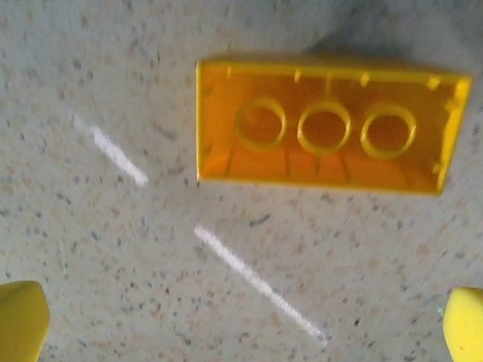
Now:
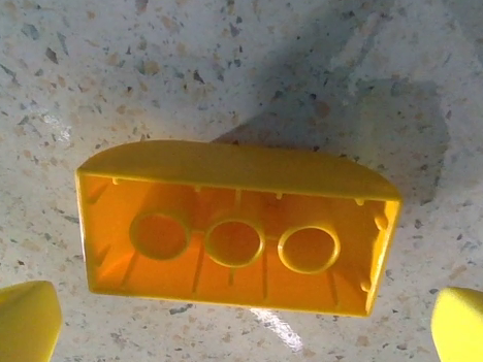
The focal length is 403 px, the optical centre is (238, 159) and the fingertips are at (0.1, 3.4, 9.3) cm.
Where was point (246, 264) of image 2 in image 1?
[334, 149]
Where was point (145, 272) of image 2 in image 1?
[242, 166]
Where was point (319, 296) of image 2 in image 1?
[395, 181]
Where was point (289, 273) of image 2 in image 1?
[368, 162]
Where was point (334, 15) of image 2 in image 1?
out of view
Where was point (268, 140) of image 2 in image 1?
[345, 53]
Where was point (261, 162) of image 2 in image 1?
[344, 64]
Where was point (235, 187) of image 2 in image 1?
[327, 74]
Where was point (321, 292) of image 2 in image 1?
[396, 178]
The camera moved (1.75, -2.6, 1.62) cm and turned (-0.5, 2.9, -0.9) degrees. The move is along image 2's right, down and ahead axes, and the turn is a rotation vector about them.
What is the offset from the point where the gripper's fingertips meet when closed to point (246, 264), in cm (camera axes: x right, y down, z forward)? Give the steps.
Same point in image 1: (334, 149)
Lens distortion: small
Without the rotation = (334, 149) rotated by (0.5, -2.9, 0.9) degrees = (313, 147)
Disparity in y = 147 - 264 = -117 px
Pixels from centre = 147 - 159 = -12 px
Depth = (focal length * move down - pixels from centre * move ahead) / disparity = (403 * (-2.6) - (-12) * 1.62) / (-117) = (-1047.8 - (-19.44)) / (-117) = -1028.36 / (-117) = 8.8 cm
Right of the camera = (x - centre x) * depth / focal length = (246 - 238) * 8.8 / 403 = 0.2 cm
Down from the camera = (y - centre y) * depth / focal length = (264 - 159) * 8.8 / 403 = 2.3 cm
Offset = (right, down, depth) - fingertips = (0.2, 2.3, 8.8) - (0.1, 3.4, 9.3) = (0.1, -1.1, -0.5) cm
Between the fingers? maybe
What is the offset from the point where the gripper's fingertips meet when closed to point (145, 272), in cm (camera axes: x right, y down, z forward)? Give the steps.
Same point in image 1: (242, 166)
Lens distortion: small
Without the rotation = (242, 166) rotated by (0.5, -2.9, 0.9) degrees = (222, 162)
Disparity in y = 162 - 272 = -110 px
Pixels from centre = 162 - 159 = 3 px
Depth = (focal length * move down - pixels from centre * move ahead) / disparity = (403 * (-2.6) - 3 * 1.62) / (-110) = (-1047.8 - 4.86) / (-110) = -1052.66 / (-110) = 9.6 cm
Right of the camera = (x - centre x) * depth / focal length = (145 - 238) * 9.6 / 403 = -2.2 cm
Down from the camera = (y - centre y) * depth / focal length = (272 - 159) * 9.6 / 403 = 2.7 cm
Offset = (right, down, depth) - fingertips = (-2.2, 2.7, 9.6) - (0.1, 3.4, 9.3) = (-2.3, -0.7, 0.3) cm
Between the fingers? maybe
